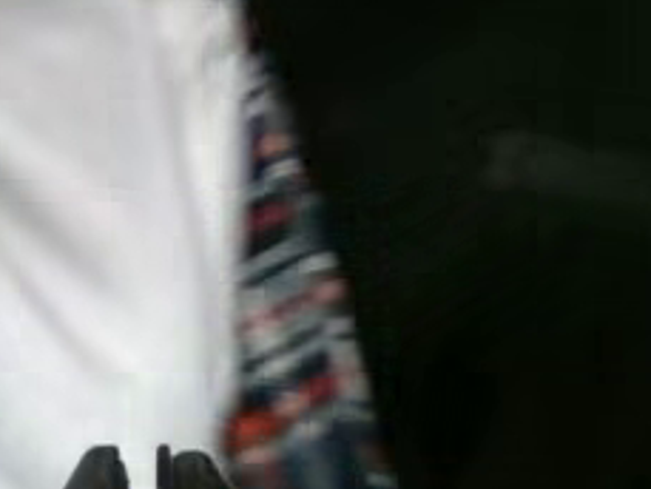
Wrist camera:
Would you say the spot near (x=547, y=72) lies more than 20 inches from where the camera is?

Nope

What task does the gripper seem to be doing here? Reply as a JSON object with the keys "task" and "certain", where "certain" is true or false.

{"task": "handling cloth or clothing", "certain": false}

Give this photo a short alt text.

Blurry close-up of fabrics near a gripper

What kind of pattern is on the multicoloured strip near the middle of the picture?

It has blurry, slanted bands and patches of grey, dark blue, white and orange-red.

